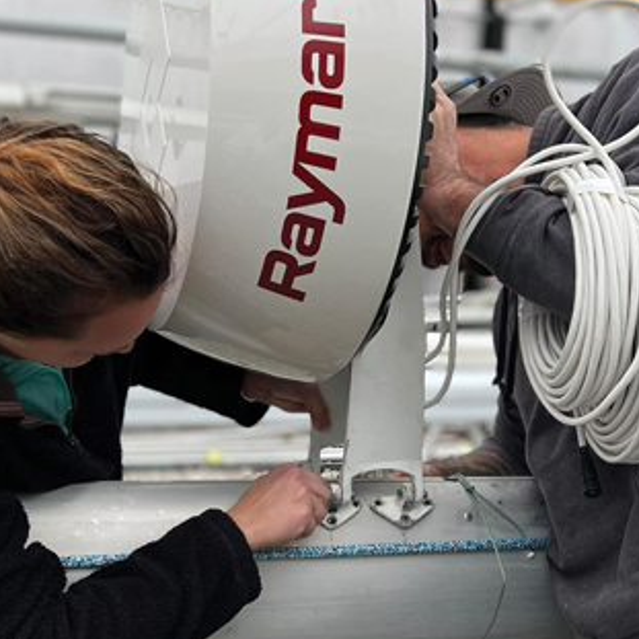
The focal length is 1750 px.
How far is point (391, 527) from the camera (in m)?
1.883
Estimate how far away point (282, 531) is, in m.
1.770
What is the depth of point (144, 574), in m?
1.682
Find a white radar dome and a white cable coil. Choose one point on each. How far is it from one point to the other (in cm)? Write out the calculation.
White radar dome: pixel (284, 89), depth ≈ 158.7 cm
White cable coil: pixel (613, 296), depth ≈ 158.9 cm
Offset across the image ≈ 35.2 cm
Depth offset = 158.9 - 158.7 = 0.2 cm
Distance = √(offset across the image² + depth offset²) = √(35.2² + 0.2²) = 35.2 cm
